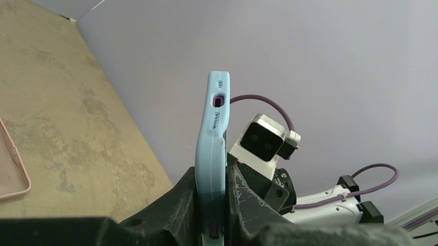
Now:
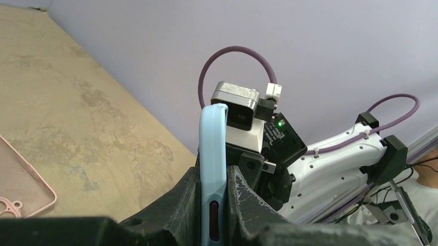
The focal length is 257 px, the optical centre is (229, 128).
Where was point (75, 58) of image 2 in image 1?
[88, 67]
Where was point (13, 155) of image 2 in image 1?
[1, 134]
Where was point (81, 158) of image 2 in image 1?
[65, 157]
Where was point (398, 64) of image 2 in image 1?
[384, 141]
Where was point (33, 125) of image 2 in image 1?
[30, 113]
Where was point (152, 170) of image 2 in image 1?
[131, 190]
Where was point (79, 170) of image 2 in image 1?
[60, 168]
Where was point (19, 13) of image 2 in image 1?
[50, 16]
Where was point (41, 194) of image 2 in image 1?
[15, 180]
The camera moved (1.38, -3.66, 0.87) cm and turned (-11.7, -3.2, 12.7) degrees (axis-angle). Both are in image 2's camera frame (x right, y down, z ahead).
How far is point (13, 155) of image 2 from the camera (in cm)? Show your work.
Match in image 1: (1, 134)
Lens distortion: small
Corrected for the turn = (1, 134) rotated by (11.7, 3.2, -12.7) degrees = (27, 129)
Disparity in y = 129 − 155 = -26 px
Pixels from centre = 129 − 128 = 1 px
Depth = (focal length × move down − pixels from centre × move ahead) / disparity = (257 × (-3.66) − 1 × 0.87) / (-26) = (-940.62 − 0.87) / (-26) = -941.49 / (-26) = 36.2 cm
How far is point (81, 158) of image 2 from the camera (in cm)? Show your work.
Match in image 1: (65, 157)
Lens distortion: small
Corrected for the turn = (65, 157) rotated by (11.7, 3.2, -12.7) degrees = (91, 137)
Disparity in y = 137 − 158 = -21 px
Pixels from centre = 137 − 128 = 9 px
Depth = (focal length × move down − pixels from centre × move ahead) / disparity = (257 × (-3.66) − 9 × 0.87) / (-21) = (-940.62 − 7.83) / (-21) = -948.45 / (-21) = 45.2 cm
